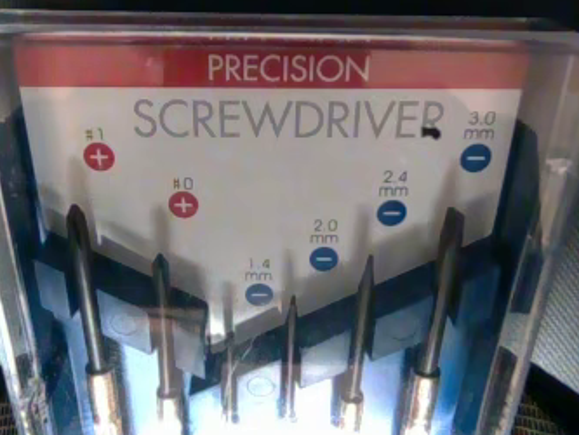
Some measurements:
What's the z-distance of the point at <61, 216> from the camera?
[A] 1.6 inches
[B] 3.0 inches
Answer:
B
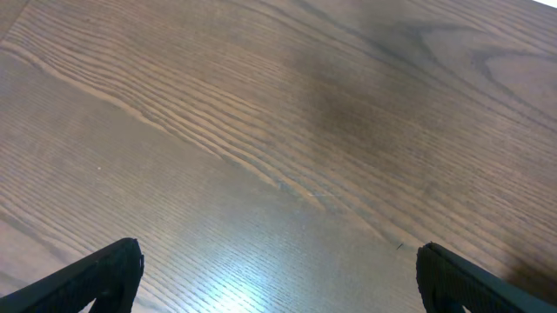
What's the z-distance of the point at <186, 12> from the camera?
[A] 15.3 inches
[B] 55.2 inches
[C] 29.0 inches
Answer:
A
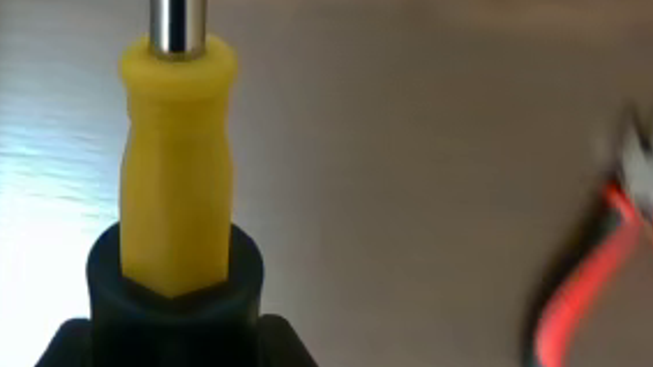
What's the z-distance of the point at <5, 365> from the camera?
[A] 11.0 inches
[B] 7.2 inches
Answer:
A
